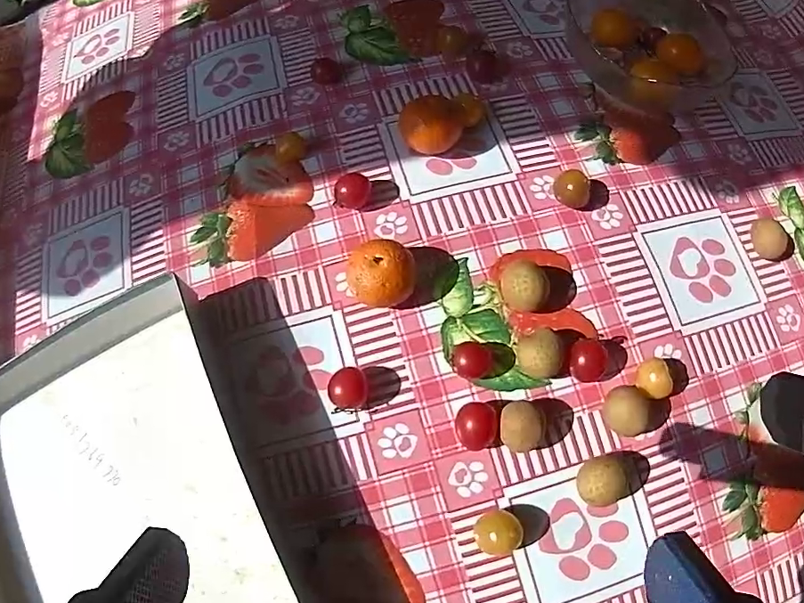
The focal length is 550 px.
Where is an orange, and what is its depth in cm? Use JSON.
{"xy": [380, 271], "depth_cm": 27.3}
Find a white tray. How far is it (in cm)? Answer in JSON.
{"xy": [98, 435], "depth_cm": 28.3}
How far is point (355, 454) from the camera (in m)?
0.28
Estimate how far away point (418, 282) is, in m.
0.30
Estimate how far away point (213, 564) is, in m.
0.27
